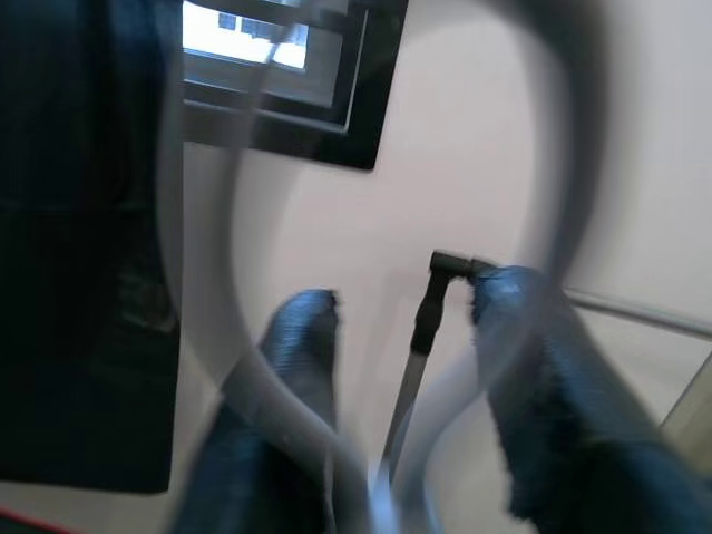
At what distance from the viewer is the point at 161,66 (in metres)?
0.414

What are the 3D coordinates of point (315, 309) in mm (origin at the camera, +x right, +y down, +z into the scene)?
(-8, 8, 85)

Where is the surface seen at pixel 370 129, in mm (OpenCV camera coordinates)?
(16, -147, 482)

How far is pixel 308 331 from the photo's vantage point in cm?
7.9

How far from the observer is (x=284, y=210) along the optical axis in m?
0.504

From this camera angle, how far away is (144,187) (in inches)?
17.52

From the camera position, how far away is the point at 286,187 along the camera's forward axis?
0.496 m

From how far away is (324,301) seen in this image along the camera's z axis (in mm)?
90

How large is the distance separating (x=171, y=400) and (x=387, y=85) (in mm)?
425

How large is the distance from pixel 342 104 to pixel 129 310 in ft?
1.036

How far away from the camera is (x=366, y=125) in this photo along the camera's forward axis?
1.574 ft

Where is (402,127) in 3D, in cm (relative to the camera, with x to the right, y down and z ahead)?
(5.0, -14.9, 47.9)

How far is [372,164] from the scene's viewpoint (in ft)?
1.618

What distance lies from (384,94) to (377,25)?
0.066 m

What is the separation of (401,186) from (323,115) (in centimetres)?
11.4

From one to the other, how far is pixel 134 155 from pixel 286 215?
0.163 m

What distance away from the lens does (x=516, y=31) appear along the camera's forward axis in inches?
17.42
